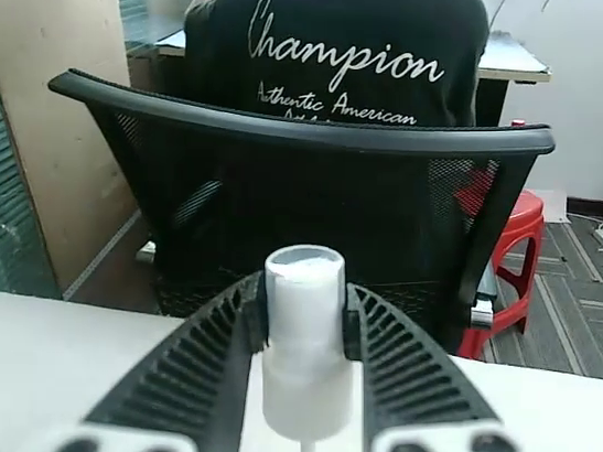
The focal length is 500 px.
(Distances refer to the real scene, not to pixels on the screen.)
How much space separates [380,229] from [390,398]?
0.526 meters

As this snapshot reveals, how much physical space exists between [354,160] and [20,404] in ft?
1.207

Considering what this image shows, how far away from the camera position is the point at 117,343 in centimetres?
44.6

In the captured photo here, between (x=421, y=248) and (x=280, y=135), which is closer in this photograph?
(x=280, y=135)

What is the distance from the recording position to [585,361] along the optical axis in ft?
4.680

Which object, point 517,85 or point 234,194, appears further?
point 517,85

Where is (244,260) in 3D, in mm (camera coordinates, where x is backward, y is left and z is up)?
(-682, 78, -47)

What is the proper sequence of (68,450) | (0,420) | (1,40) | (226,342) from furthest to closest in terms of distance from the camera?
1. (1,40)
2. (0,420)
3. (226,342)
4. (68,450)

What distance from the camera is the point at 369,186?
1.824 feet

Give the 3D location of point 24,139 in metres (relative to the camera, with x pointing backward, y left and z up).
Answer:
(-1.031, 0.561, 0.176)

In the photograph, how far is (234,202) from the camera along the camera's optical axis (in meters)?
0.629

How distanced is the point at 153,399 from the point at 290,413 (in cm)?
6.0

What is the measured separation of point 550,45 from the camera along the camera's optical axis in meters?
1.879

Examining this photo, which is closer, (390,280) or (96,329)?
(96,329)

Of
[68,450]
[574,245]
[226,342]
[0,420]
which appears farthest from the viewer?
[574,245]

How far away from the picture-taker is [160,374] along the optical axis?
95 mm

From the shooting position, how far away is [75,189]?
121.9 centimetres

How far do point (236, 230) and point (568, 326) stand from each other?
4.314ft

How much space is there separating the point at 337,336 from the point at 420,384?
0.041 meters

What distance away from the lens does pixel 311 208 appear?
0.600 m

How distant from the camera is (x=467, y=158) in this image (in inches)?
16.79

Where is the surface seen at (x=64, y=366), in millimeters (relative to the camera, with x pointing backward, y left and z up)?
(-421, 195, -116)

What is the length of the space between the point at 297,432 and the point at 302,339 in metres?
0.031
